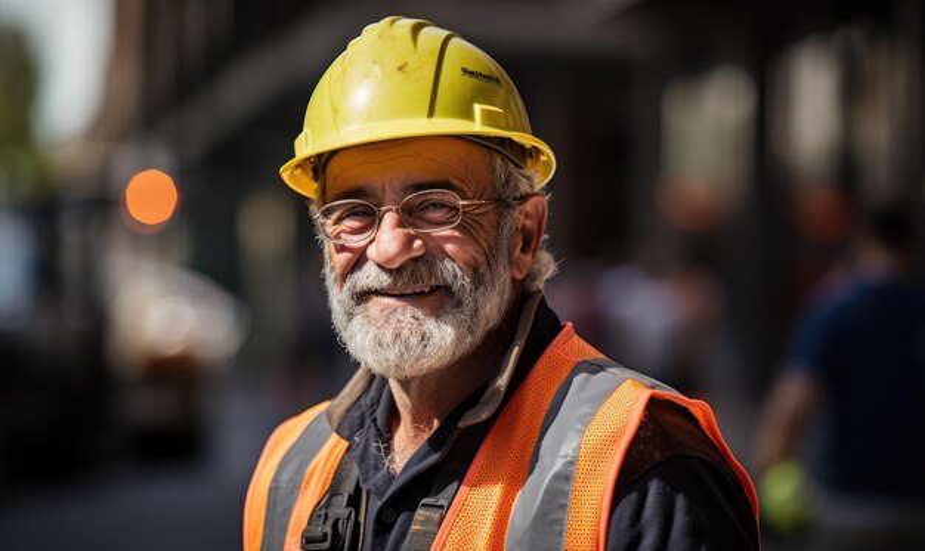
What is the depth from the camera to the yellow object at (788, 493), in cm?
537.5
